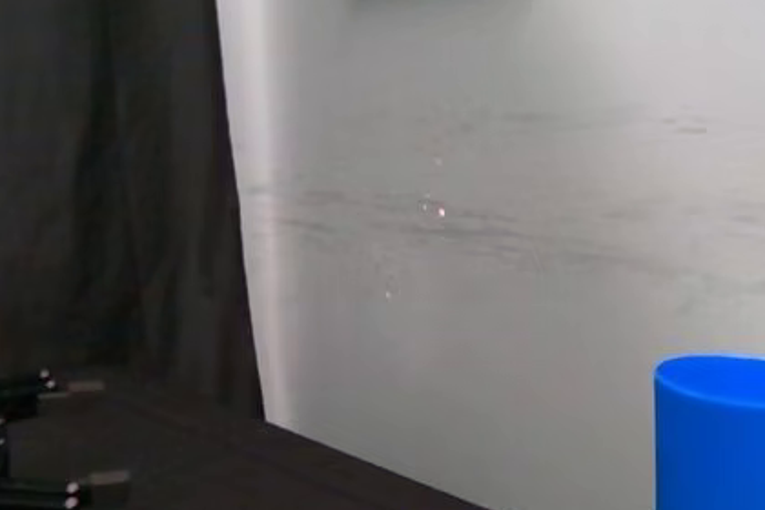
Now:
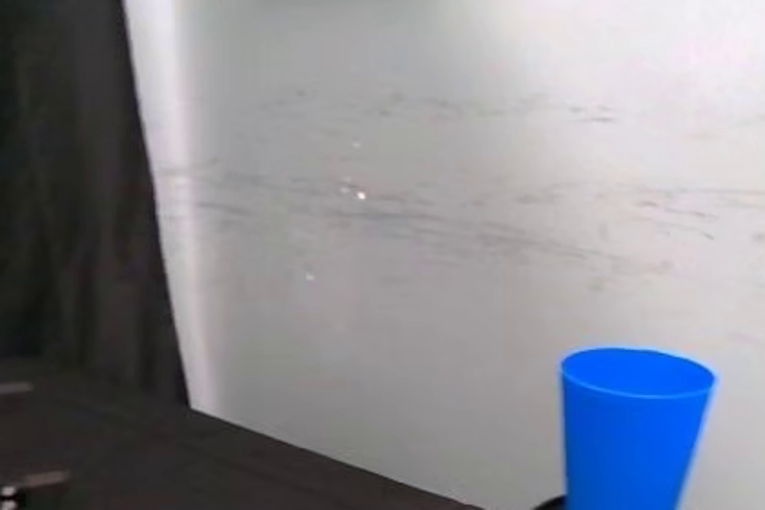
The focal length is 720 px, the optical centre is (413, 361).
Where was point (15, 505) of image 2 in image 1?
[77, 502]
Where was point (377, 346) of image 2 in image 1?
[454, 366]
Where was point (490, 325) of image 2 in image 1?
[572, 346]
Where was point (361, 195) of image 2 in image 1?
[441, 212]
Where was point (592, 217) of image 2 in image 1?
[684, 234]
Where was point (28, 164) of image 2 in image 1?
[121, 180]
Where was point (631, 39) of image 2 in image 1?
[730, 45]
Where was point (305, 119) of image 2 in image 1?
[388, 136]
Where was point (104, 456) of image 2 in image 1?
[176, 463]
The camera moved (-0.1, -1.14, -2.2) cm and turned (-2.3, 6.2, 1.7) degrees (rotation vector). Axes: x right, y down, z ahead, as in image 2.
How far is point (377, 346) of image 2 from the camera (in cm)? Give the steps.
Same point in image 1: (454, 366)
Lens distortion: small
Without the rotation = (454, 366) rotated by (2.3, -6.2, -1.7) degrees = (376, 337)
Parallax in y = 337 - 346 = -9 px, too small to triangulate
Estimated depth ~ 92.6 cm
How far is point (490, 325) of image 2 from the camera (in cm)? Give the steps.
Same point in image 1: (572, 346)
Lens distortion: small
Without the rotation = (572, 346) rotated by (2.3, -6.2, -1.7) degrees = (491, 314)
Parallax in y = 314 - 325 = -11 px
Pixels from centre = 314 - 361 = -47 px
Depth = (focal length * move down - pixels from centre * move ahead) / parallax = (720 * (-1.14) - (-47) * (-2.2)) / (-11) = (-820.8 - 103.4) / (-11) = -924.2 / (-11) = 84.0 cm
